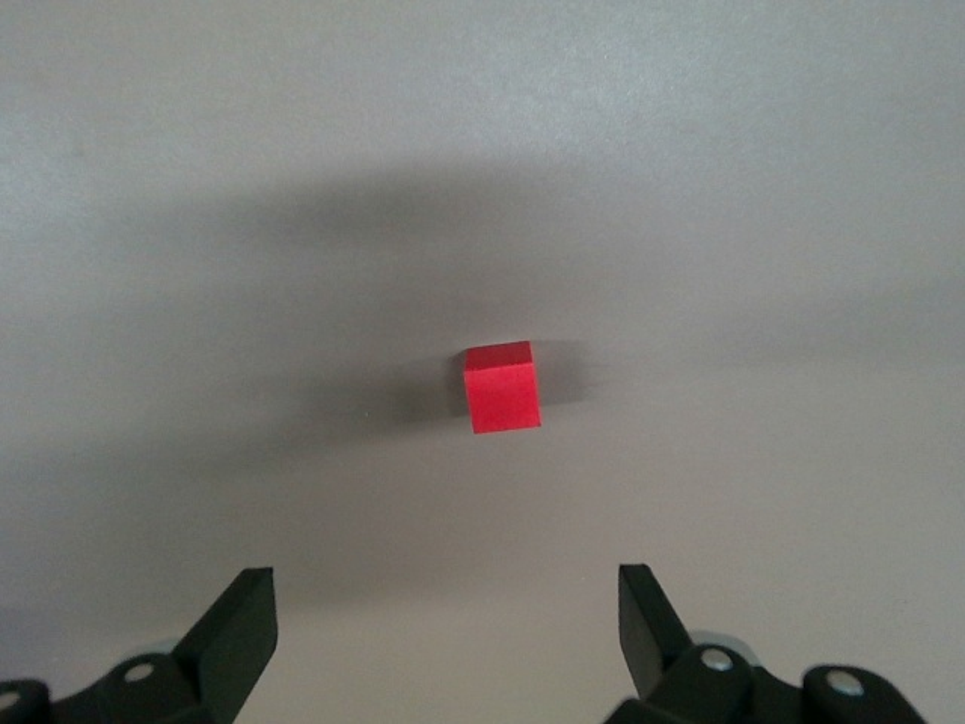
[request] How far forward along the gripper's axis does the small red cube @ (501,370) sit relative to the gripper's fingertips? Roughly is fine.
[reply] Looking down the gripper's axis, the fingertips are behind the small red cube @ (501,370) by 13 cm.
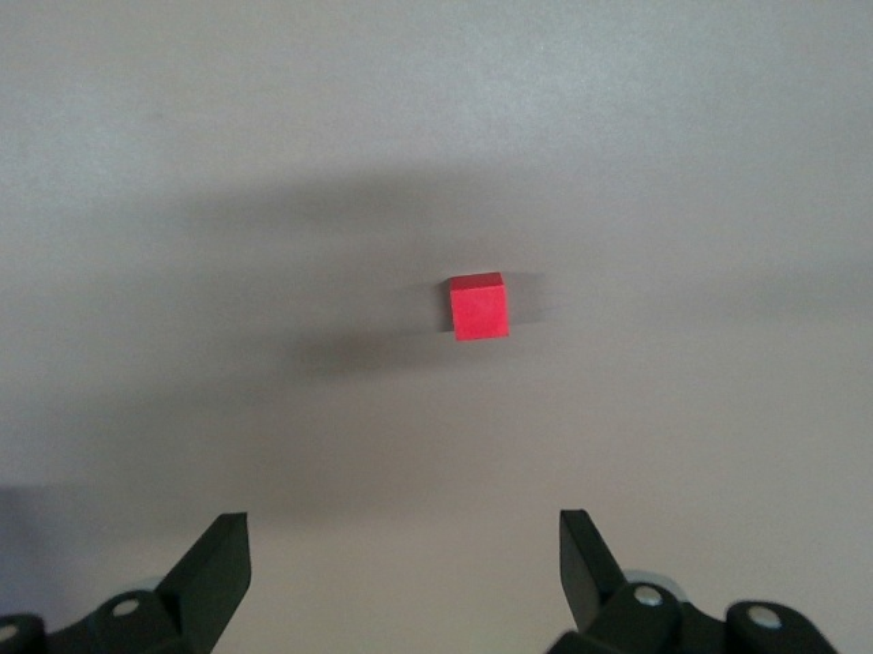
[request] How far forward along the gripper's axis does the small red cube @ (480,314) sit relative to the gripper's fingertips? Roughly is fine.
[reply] Looking down the gripper's axis, the fingertips are behind the small red cube @ (480,314) by 19 cm.
